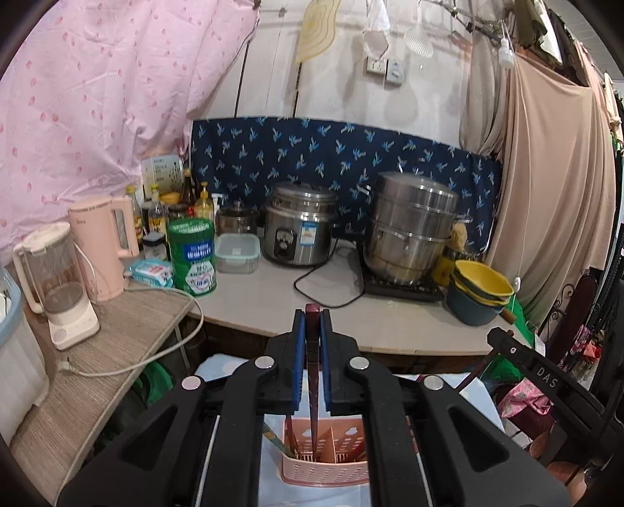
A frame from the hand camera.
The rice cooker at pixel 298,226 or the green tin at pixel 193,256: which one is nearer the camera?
The green tin is nearer the lens.
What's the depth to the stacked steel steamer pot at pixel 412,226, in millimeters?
Somewhere near 624 mm.
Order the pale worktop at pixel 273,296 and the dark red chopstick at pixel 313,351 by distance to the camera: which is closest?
The dark red chopstick is the nearer one.
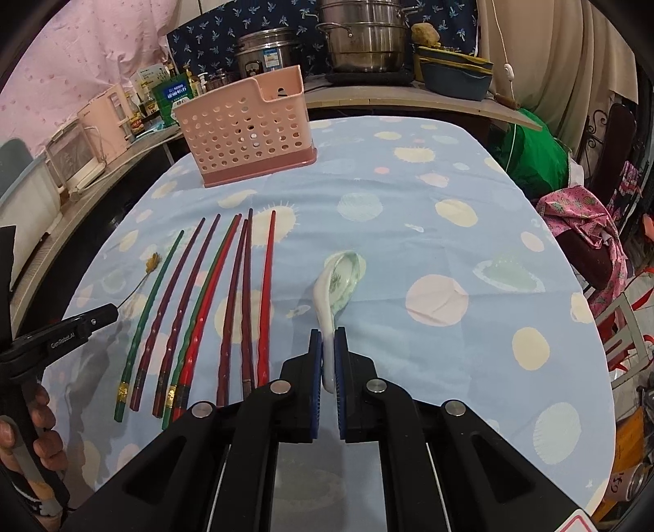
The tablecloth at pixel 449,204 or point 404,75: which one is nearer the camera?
The tablecloth at pixel 449,204 is nearer the lens.
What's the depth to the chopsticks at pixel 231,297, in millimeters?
Somewhere near 204 mm.
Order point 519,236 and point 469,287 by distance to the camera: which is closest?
Point 469,287 is the nearer one.
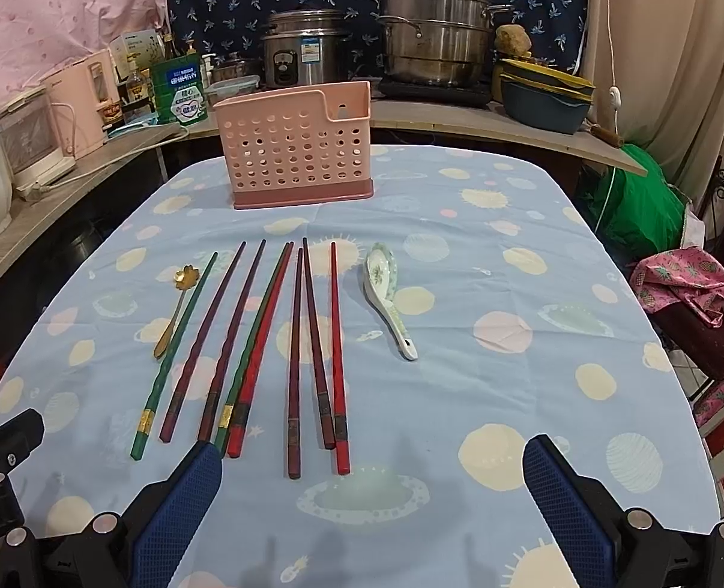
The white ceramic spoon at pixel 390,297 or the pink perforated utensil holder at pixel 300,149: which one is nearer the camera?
The white ceramic spoon is nearer the lens.
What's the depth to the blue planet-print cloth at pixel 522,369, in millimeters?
Somewhere near 250 mm.
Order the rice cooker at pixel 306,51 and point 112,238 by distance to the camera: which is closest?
Point 112,238 is the nearer one.
